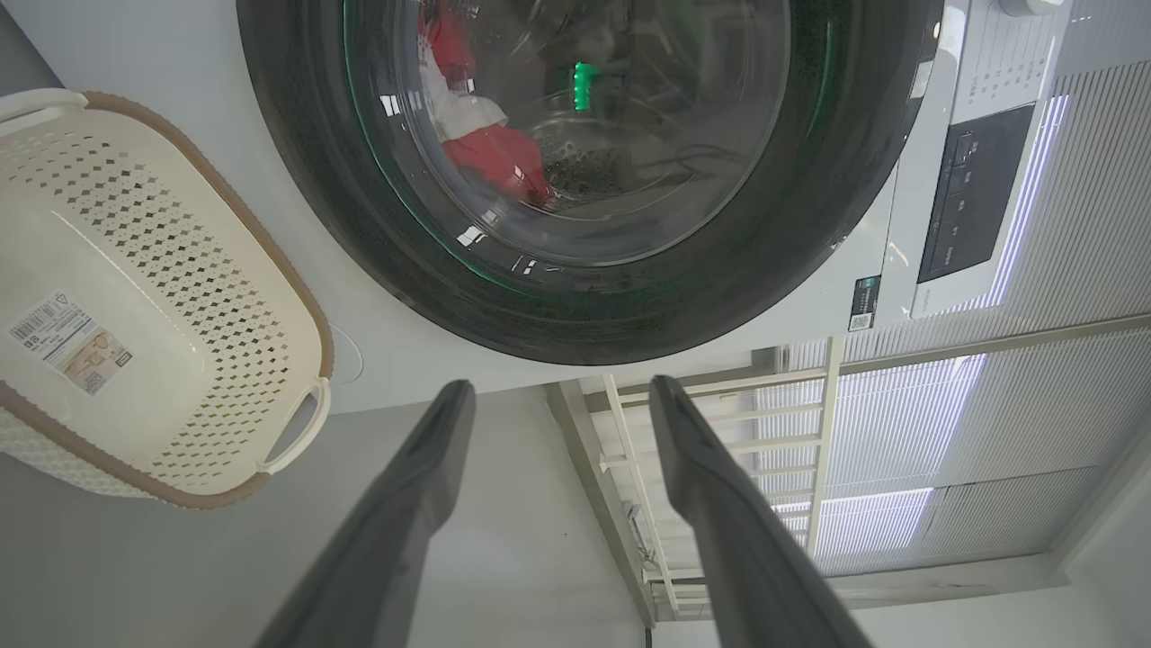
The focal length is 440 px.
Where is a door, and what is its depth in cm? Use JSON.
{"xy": [629, 314], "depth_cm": 42.8}
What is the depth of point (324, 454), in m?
0.622
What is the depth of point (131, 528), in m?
0.384
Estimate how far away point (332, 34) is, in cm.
31.0
